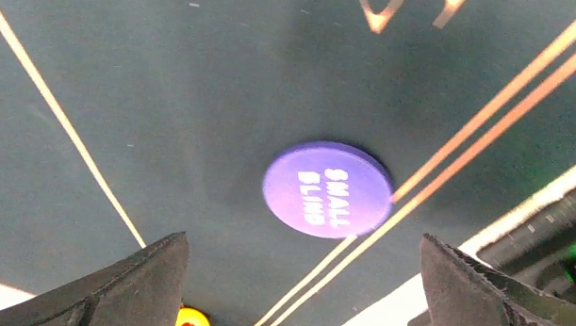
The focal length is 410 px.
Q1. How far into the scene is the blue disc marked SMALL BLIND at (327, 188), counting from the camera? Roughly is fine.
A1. About 15 cm.

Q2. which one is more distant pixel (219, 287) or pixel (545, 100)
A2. Pixel (219, 287).

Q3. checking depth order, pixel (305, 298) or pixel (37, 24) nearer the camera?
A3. Pixel (37, 24).

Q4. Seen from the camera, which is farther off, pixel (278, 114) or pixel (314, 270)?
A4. Pixel (314, 270).

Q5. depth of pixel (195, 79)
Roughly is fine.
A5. About 13 cm.

